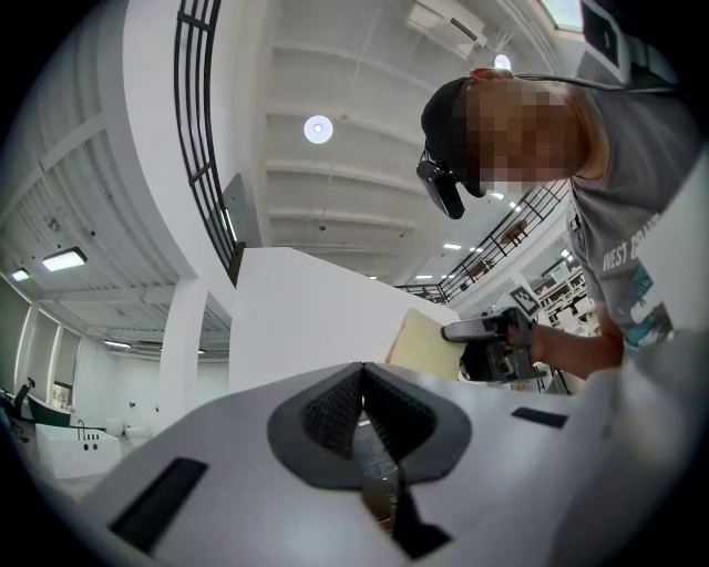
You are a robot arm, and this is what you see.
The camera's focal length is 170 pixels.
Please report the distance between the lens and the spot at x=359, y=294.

The spot at x=359, y=294 sits about 273.9cm away.

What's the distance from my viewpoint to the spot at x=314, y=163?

The spot at x=314, y=163 sits about 390.8cm away.

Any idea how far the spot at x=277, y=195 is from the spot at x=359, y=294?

Estimated: 406.7cm.

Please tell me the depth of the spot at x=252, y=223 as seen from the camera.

352.1cm or so.

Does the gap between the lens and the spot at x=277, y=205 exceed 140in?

Yes.

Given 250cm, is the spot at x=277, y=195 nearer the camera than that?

No.

